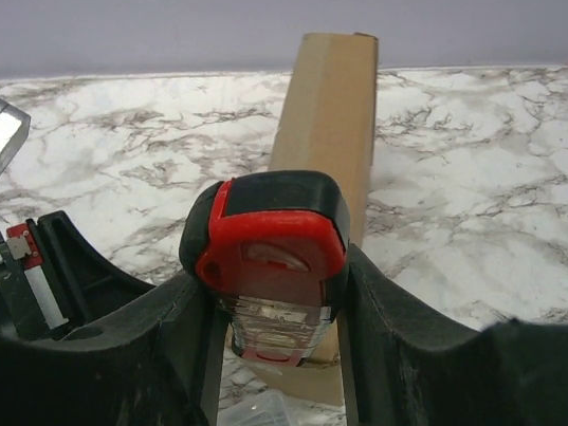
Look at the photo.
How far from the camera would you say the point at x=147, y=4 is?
about 51.5 cm
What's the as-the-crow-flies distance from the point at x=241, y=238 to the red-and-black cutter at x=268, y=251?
about 0.7 cm
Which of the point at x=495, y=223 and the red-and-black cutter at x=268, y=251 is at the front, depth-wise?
the red-and-black cutter at x=268, y=251
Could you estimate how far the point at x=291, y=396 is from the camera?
about 37.3 cm
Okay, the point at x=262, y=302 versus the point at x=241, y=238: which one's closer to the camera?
the point at x=241, y=238
